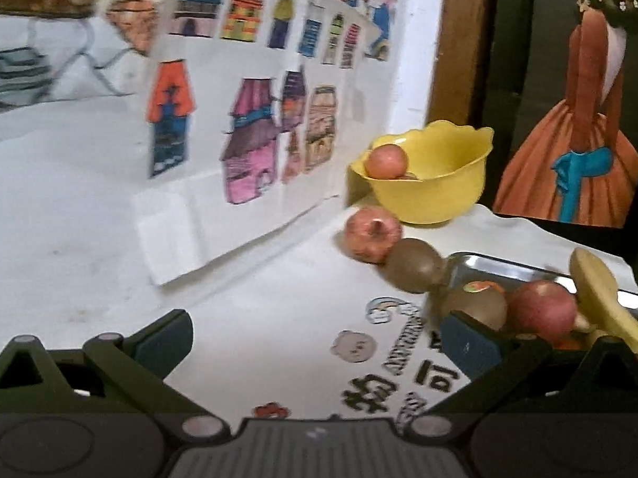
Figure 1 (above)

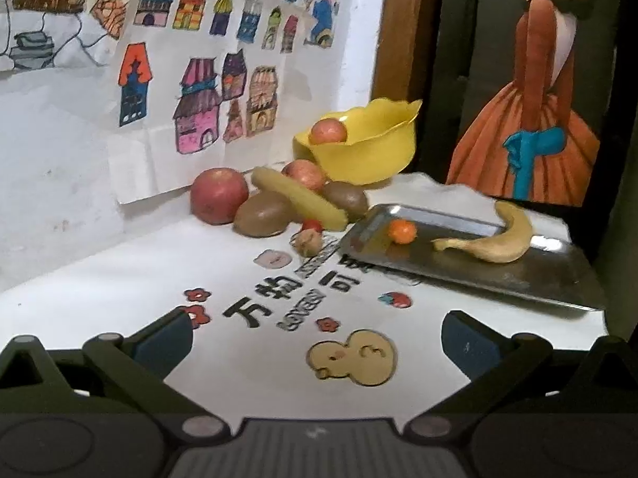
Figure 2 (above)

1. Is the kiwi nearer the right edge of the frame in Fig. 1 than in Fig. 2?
Yes
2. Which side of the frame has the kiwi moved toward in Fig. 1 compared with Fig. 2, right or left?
Right
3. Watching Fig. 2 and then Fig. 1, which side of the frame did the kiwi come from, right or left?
Left
